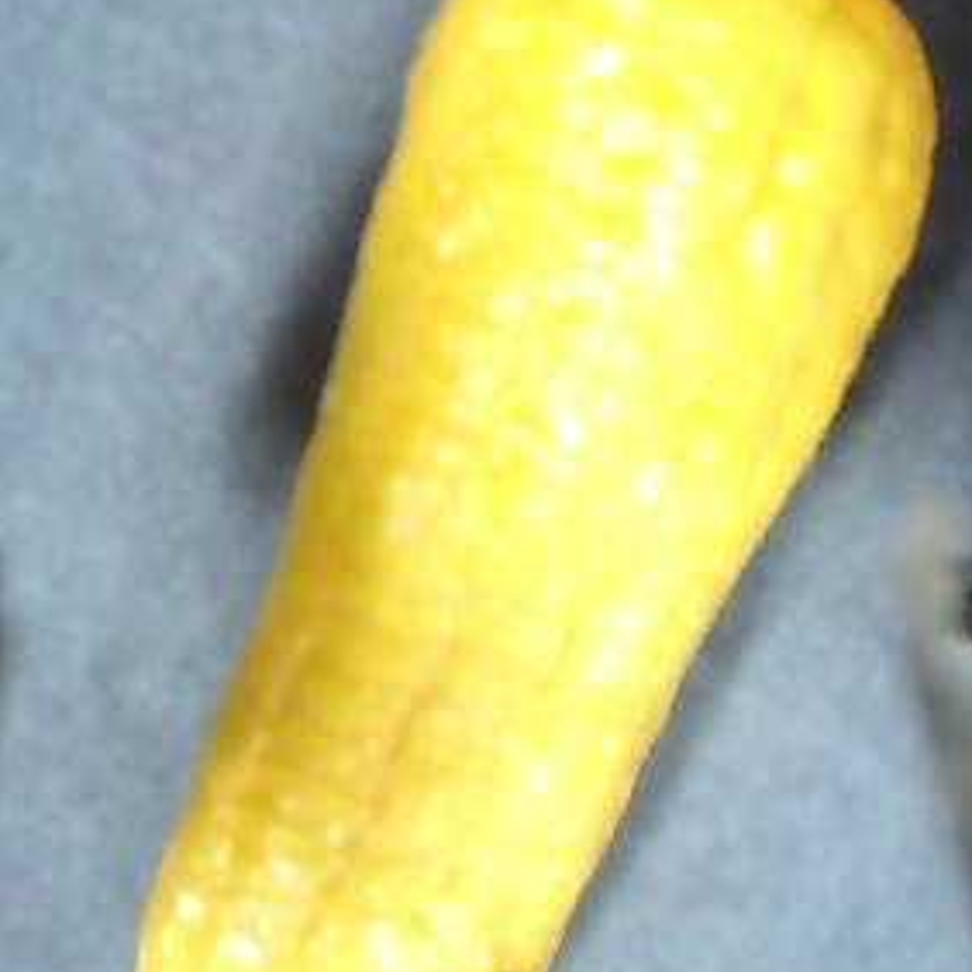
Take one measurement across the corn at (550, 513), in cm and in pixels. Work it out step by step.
Actual size ≈ 3.5 cm
Opposite edges: (313, 438), (740, 573)
Size in pixels = √((740 − 313)² + (573 − 438)²) = 448 px
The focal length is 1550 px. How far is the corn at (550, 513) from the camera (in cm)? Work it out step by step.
Depth = focal length × actual size ÷ size in pixels = 1550 × 3.5 ÷ 448 = 12.1 cm
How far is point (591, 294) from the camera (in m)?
0.11
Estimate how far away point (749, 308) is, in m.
0.11
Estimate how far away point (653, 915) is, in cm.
15.1
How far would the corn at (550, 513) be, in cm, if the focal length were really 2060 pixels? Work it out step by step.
Depth = focal length × actual size ÷ size in pixels = 2060 × 3.5 ÷ 448 = 16.1 cm
